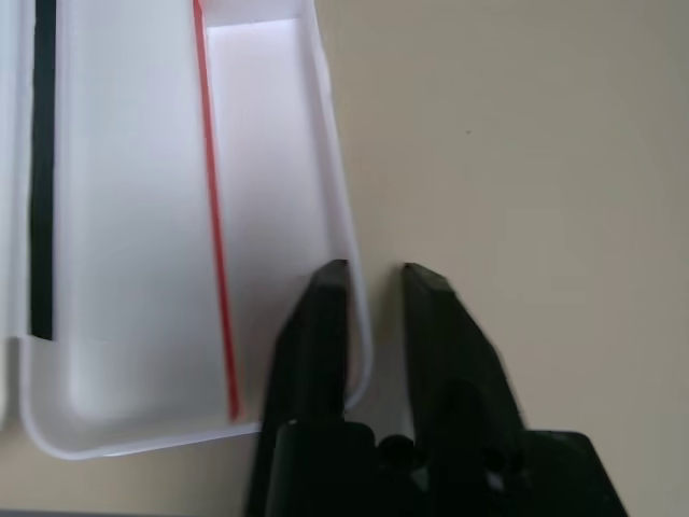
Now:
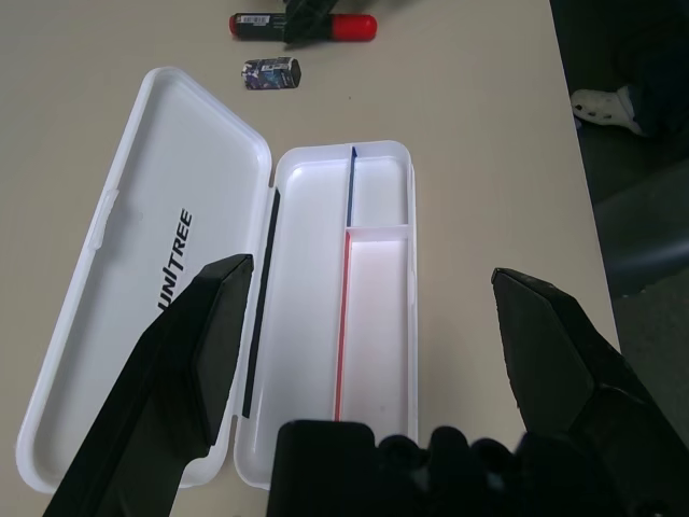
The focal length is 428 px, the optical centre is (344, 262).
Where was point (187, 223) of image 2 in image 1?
out of view
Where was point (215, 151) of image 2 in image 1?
out of view
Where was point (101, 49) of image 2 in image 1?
out of view
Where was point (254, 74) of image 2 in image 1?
out of view
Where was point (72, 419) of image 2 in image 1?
out of view
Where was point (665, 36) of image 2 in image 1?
out of view
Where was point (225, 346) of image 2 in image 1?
on the gripper
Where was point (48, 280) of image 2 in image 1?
out of view
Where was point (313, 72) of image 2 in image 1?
out of view
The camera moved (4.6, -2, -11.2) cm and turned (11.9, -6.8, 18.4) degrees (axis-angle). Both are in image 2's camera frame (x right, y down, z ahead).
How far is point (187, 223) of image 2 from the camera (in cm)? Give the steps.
In image 1: out of view, so can't triangulate
Depth by eye ≈ 22.0 cm
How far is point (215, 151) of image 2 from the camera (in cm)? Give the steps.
In image 1: out of view, so can't triangulate
Depth by eye ≈ 24.4 cm
